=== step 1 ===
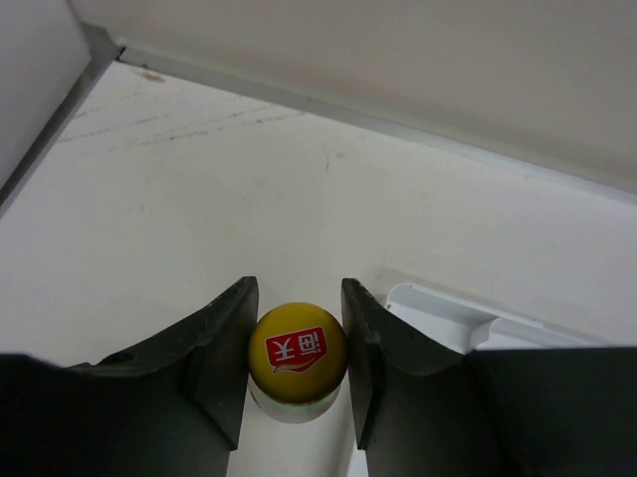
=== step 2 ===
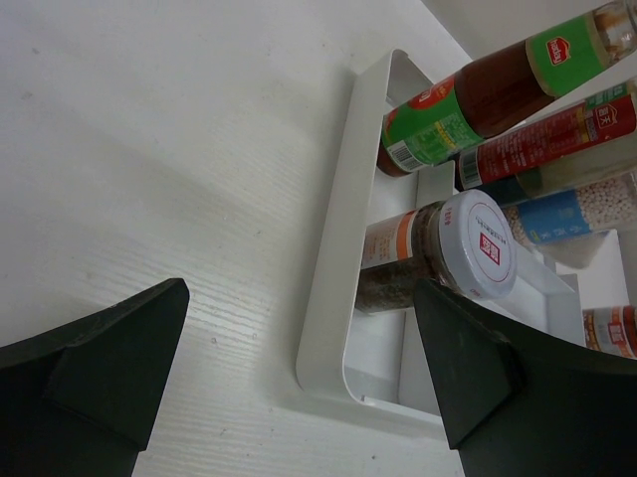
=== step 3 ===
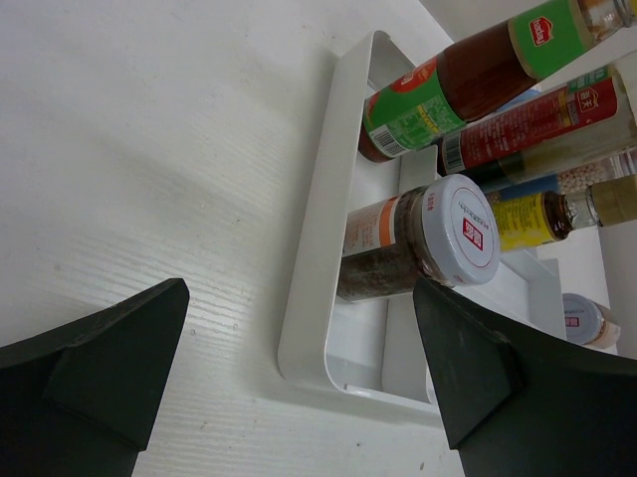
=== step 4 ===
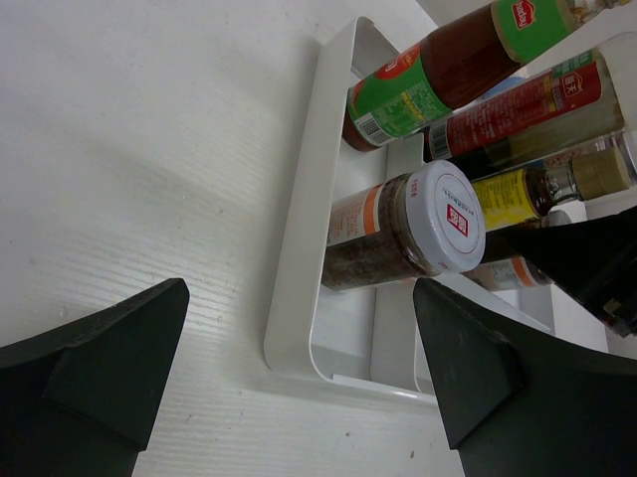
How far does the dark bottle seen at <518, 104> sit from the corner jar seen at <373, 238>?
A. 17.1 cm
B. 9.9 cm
A. 17.1 cm
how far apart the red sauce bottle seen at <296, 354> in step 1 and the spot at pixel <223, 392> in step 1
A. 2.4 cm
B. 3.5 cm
B. 3.5 cm
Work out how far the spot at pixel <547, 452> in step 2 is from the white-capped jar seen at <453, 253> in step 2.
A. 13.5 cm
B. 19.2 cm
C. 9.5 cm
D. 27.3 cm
A. 13.5 cm
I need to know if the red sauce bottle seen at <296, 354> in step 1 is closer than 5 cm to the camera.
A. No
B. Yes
A. No
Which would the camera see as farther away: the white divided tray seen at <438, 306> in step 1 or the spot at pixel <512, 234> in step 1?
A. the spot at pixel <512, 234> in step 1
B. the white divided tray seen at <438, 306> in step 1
A. the spot at pixel <512, 234> in step 1
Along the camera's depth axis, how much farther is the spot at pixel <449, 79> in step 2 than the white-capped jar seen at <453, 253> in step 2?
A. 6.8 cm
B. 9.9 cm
A. 6.8 cm
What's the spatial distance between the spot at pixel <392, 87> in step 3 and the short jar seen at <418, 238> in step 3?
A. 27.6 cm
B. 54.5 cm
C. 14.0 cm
C. 14.0 cm
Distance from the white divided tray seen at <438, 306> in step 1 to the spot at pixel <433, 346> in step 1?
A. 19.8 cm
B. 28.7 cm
B. 28.7 cm
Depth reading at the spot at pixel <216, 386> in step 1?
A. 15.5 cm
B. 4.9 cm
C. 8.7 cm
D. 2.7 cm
C. 8.7 cm
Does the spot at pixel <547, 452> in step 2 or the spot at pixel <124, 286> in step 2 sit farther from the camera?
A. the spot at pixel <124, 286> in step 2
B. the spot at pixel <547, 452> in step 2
A. the spot at pixel <124, 286> in step 2
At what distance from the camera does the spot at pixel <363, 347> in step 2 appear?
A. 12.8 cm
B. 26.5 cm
B. 26.5 cm
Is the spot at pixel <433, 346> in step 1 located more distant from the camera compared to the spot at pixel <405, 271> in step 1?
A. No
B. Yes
A. No
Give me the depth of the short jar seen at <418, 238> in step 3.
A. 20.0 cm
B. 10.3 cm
A. 20.0 cm
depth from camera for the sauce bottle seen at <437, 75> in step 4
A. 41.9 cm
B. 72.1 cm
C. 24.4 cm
C. 24.4 cm
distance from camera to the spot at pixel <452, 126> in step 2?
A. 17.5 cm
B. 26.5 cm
B. 26.5 cm
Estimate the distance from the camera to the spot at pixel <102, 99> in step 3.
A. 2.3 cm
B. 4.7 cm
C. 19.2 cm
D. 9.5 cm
C. 19.2 cm
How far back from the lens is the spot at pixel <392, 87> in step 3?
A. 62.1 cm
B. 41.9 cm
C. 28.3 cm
C. 28.3 cm
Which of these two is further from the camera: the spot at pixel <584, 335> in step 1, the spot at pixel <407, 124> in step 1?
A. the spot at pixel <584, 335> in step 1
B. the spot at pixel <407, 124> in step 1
B. the spot at pixel <407, 124> in step 1
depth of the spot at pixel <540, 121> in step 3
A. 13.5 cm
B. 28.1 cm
B. 28.1 cm
